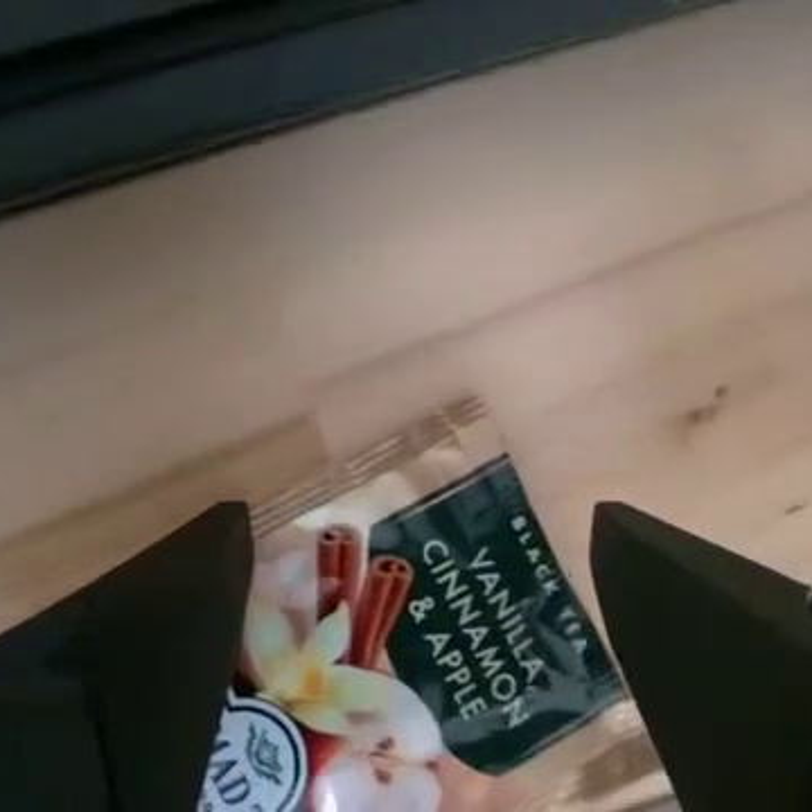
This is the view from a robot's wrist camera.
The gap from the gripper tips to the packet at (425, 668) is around 2.0 centimeters.
